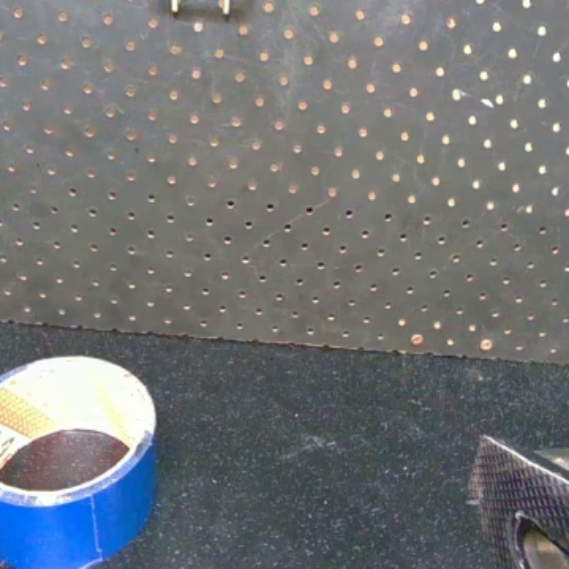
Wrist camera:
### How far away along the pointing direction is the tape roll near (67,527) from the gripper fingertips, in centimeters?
6.6 cm in the pointing direction.

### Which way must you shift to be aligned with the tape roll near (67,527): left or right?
The tape roll near (67,527)? left.

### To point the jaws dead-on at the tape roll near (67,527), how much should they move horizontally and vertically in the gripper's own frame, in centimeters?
You'd move 7.0 cm left and 11.3 cm down.

